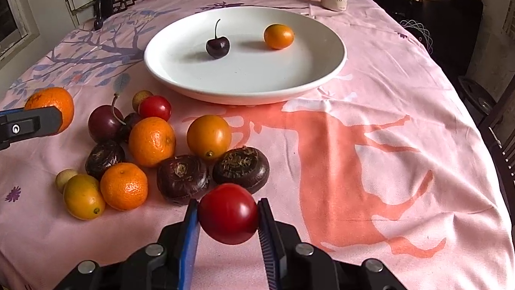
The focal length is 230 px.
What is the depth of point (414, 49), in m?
0.300
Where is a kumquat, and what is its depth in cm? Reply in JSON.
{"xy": [83, 195], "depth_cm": 14.7}
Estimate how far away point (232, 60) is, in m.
0.284
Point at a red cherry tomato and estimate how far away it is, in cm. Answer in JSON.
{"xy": [229, 213], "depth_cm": 10.7}
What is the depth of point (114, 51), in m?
0.361
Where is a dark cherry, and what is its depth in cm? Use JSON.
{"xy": [217, 47], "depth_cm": 27.4}
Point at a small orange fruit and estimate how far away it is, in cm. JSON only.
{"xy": [278, 36], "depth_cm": 27.4}
